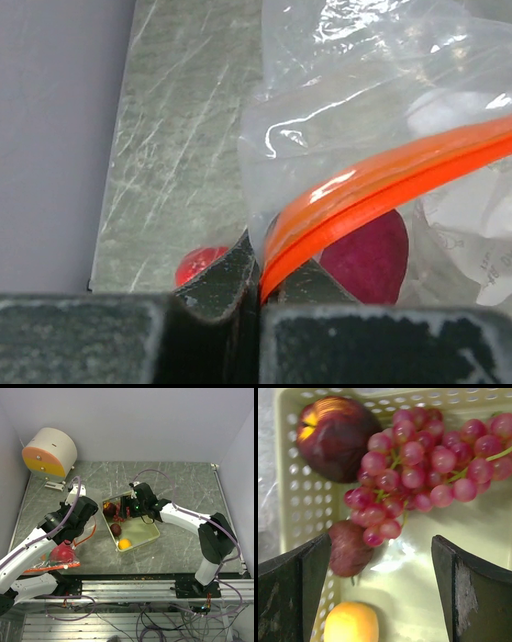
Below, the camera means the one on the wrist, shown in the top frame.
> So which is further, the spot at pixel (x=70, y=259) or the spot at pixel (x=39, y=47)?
spot at pixel (x=70, y=259)
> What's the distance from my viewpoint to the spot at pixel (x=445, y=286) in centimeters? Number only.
34
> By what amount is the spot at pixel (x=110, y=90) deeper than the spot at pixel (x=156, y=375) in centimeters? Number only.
48
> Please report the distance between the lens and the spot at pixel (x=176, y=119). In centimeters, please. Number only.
46
